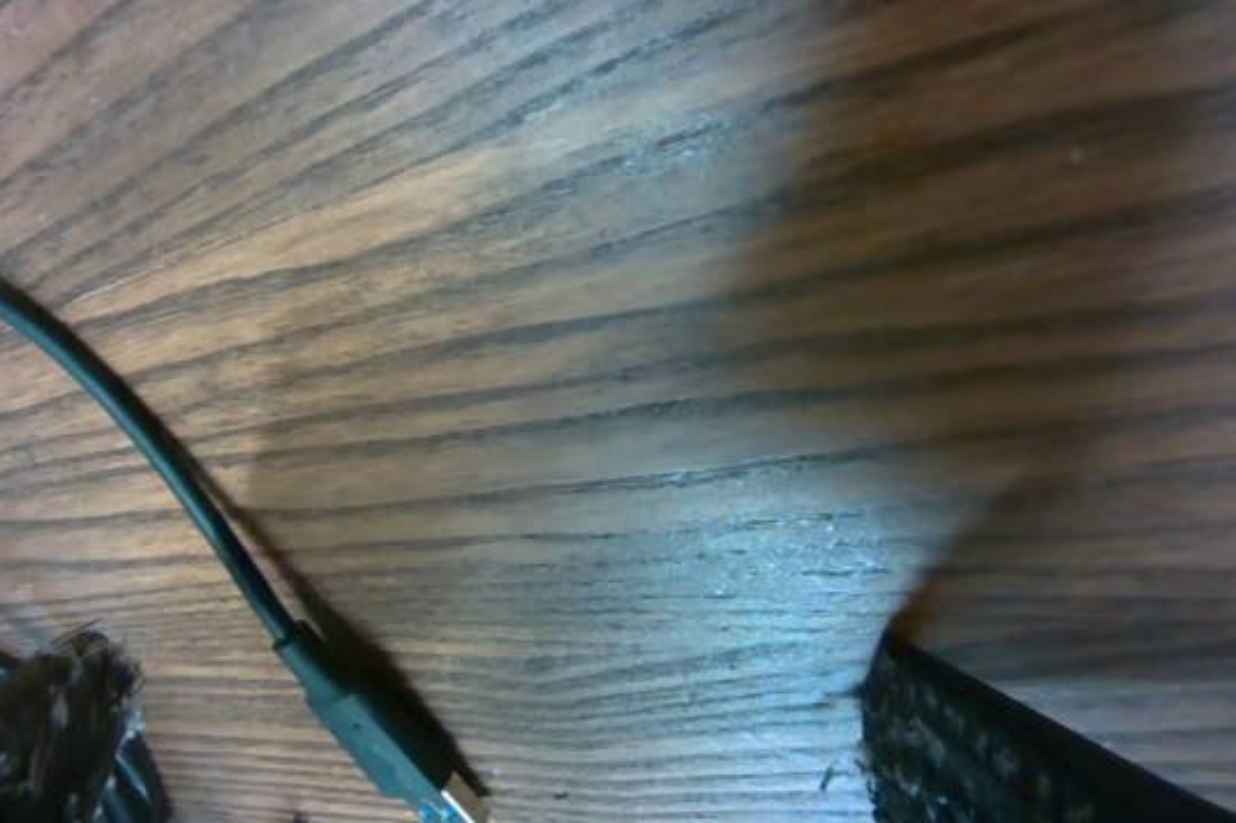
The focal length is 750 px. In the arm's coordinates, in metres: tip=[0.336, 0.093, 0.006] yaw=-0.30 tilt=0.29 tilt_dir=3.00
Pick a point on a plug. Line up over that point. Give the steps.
Plug: at (405, 754)
Where the gripper would land: (539, 595)
Error right in the image ≈ -0.020 m
Error up in the image ≈ -0.032 m
Image right, in the arm's axes = (cos(yaw), sin(yaw)) = (cos(-0.30), sin(-0.30)) = (0.955, -0.296)
Image up, in the arm's axes = (-sin(yaw), cos(yaw)) = (0.296, 0.955)
Move = error right × image right + error up × image up = -0.020 × (0.955, -0.296) + (-0.032) × (0.296, 0.955) = (-0.029, -0.025) m
New position = tip + move = (0.336, 0.093) + (-0.029, -0.025) = (0.307, 0.068) m
Distance to move = √((-0.029)² + (-0.025)²) = 0.038 m
Lined up to begin with (within 0.02 m)? 0.038 ≥ 0.02, so no
